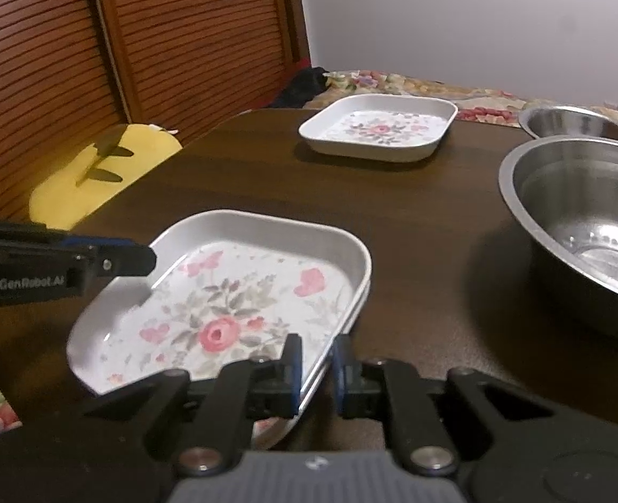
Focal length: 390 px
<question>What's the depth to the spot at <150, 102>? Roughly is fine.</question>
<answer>Estimated at 0.87 m.</answer>
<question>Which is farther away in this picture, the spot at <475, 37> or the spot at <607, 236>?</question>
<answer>The spot at <475, 37> is further away.</answer>
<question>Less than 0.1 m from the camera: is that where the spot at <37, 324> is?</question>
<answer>No.</answer>
